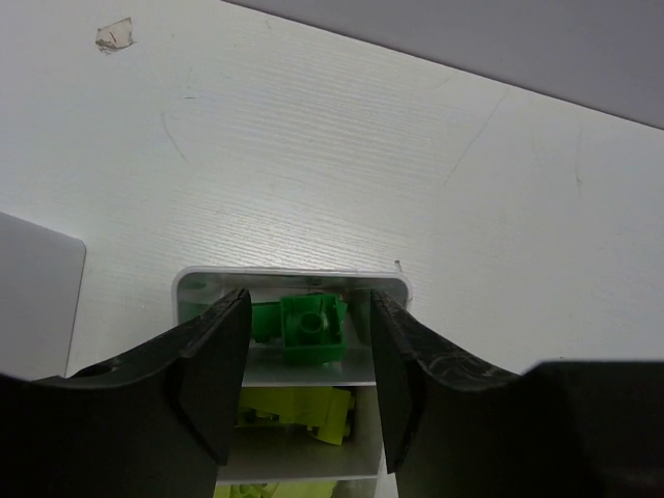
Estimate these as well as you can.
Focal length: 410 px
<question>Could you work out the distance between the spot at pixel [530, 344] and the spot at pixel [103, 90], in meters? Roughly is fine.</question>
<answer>0.37 m</answer>
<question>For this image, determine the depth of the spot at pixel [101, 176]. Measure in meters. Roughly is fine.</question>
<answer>0.28 m</answer>
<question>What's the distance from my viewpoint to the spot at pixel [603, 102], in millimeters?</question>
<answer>337 mm</answer>
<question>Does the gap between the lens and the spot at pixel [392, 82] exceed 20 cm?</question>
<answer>yep</answer>
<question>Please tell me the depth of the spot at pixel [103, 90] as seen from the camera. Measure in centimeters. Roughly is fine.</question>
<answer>29 cm</answer>
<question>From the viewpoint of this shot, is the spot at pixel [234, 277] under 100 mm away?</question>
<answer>nope</answer>
